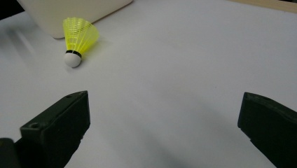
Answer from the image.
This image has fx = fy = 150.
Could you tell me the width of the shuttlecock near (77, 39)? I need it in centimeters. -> 5.0 cm
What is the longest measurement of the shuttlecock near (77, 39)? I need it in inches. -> 2.9 in
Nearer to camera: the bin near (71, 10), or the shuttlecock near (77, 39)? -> the shuttlecock
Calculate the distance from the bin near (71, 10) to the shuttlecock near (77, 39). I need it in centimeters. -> 9.6 cm
